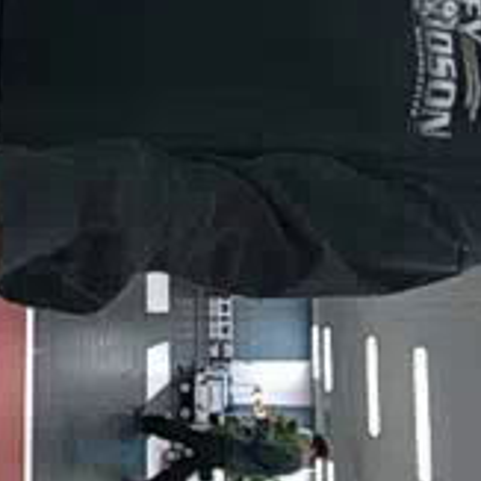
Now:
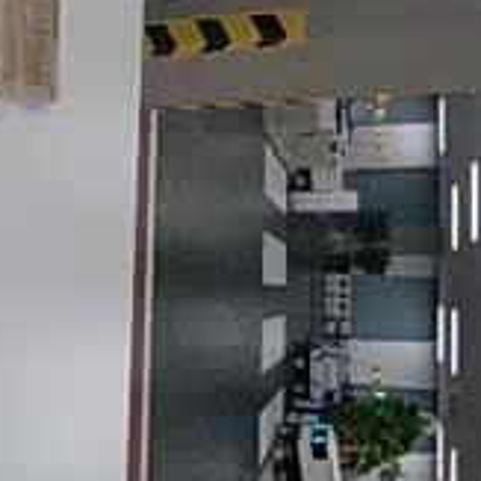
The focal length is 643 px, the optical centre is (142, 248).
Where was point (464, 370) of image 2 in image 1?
[337, 386]
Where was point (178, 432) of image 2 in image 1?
[63, 466]
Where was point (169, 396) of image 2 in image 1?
[53, 431]
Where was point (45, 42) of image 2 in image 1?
out of view
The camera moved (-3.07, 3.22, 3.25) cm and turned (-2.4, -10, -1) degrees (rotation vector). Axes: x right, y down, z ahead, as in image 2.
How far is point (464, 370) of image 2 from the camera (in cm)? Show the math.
Same point in image 1: (337, 386)
Lens distortion: small
Without the rotation = (337, 386) rotated by (2.4, 10, 1) degrees = (463, 371)
Disparity in x = 463 - 464 = -1 px, too small to triangulate
Depth by eye ≈ 1032.9 cm
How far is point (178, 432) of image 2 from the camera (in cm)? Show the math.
Same point in image 1: (63, 466)
Lens distortion: small
Without the rotation = (63, 466) rotated by (2.4, 10, 1) degrees = (172, 435)
Disparity in x = 172 - 178 = -6 px, too small to triangulate
Depth by eye ≈ 372.2 cm
